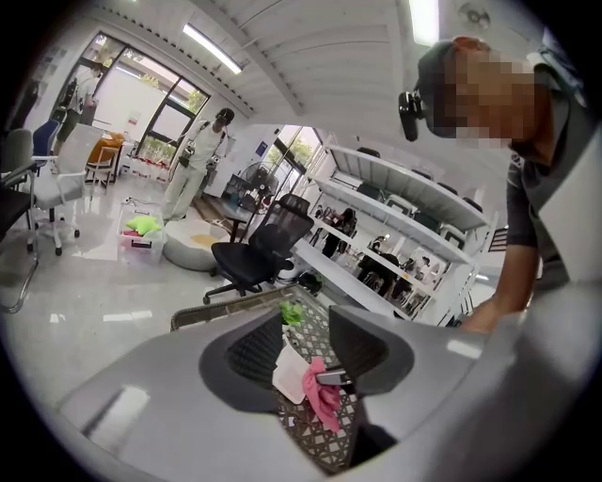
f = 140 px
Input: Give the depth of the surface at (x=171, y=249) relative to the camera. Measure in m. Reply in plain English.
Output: The surface at (x=171, y=249) is at a depth of 1.027 metres.
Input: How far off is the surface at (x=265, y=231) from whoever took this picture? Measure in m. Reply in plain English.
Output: The surface at (x=265, y=231) appears at a camera distance of 1.373 metres.
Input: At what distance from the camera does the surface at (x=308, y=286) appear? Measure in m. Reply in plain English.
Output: Relative to the camera, the surface at (x=308, y=286) sits at a depth of 1.543 metres.
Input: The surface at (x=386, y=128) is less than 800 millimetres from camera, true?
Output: No.
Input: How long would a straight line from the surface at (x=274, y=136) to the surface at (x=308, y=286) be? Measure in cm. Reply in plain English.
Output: The 3D distance between the surface at (x=274, y=136) and the surface at (x=308, y=286) comes to 476.4 centimetres.
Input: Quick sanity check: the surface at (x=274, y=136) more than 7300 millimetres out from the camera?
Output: No.
